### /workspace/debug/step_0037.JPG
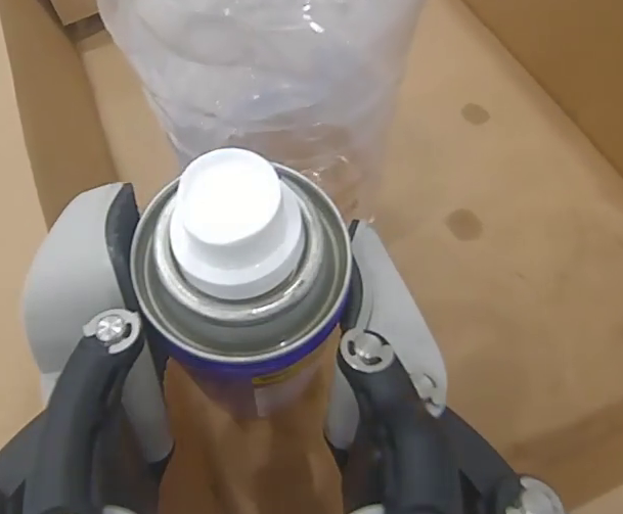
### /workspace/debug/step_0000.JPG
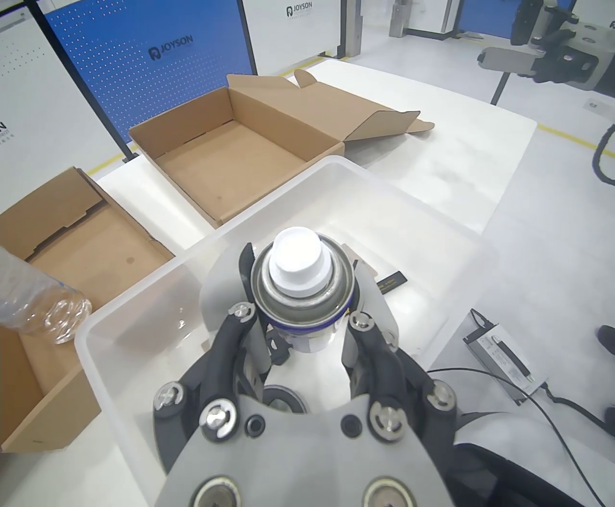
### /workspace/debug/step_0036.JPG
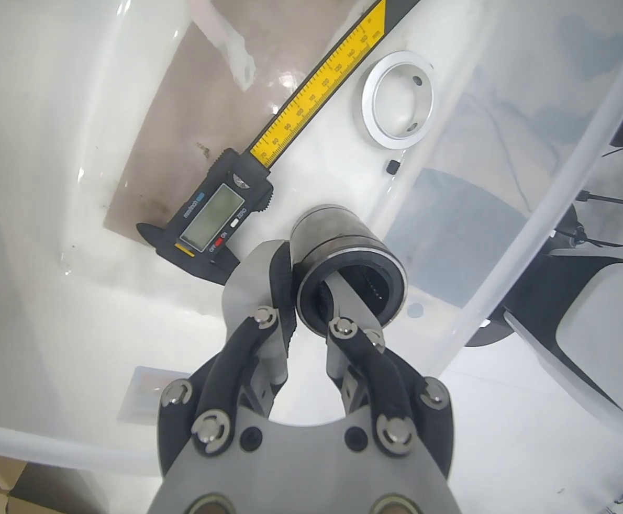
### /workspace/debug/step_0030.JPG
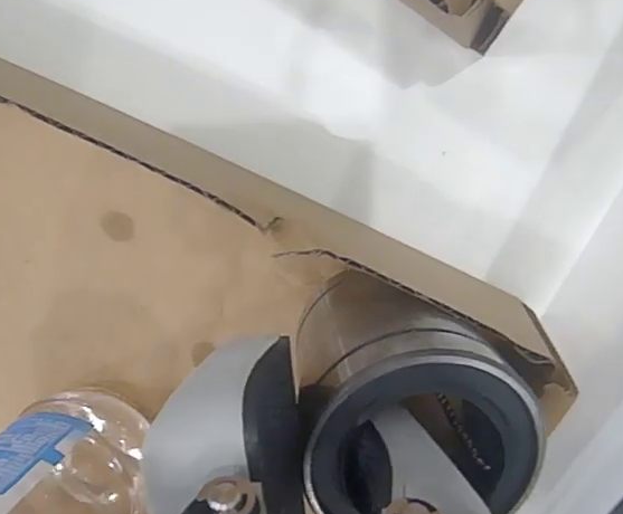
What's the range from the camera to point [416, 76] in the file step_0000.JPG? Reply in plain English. In camera coordinates, point [416, 76] in the file step_0000.JPG has a depth of 231.8 centimetres.
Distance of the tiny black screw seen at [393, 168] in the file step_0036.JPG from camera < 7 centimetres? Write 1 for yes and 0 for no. 0
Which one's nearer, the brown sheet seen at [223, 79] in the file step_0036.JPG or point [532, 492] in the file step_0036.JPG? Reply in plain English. The brown sheet seen at [223, 79] in the file step_0036.JPG and point [532, 492] in the file step_0036.JPG differ in depth, and the closer of them is the brown sheet seen at [223, 79] in the file step_0036.JPG.
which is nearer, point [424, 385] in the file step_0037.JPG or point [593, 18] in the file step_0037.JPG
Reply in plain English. Comparing how far point [424, 385] in the file step_0037.JPG and point [593, 18] in the file step_0037.JPG are from the camera, the nearer is point [424, 385] in the file step_0037.JPG.
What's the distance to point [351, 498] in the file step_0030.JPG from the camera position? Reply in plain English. Looking through the camera, point [351, 498] in the file step_0030.JPG is about 11.4 centimetres away.
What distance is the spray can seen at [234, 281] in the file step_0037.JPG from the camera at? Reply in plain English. The depth of the spray can seen at [234, 281] in the file step_0037.JPG is 9.3 centimetres.
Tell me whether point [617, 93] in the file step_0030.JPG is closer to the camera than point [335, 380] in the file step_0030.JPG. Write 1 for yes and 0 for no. 0
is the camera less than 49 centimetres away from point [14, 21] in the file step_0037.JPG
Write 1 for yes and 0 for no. 1
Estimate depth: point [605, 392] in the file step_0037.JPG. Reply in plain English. Point [605, 392] in the file step_0037.JPG sits 18.8 centimetres from the camera.
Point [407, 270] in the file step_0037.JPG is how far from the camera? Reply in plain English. Point [407, 270] in the file step_0037.JPG appears at a camera distance of 20.7 centimetres.
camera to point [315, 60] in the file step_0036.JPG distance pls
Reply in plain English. From the lens, point [315, 60] in the file step_0036.JPG is about 13.5 centimetres away.
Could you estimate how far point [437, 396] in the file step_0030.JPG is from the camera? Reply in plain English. Point [437, 396] in the file step_0030.JPG lies at roughly 13.3 centimetres from the camera.
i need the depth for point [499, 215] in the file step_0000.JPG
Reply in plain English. The depth of point [499, 215] in the file step_0000.JPG is 122.5 centimetres.
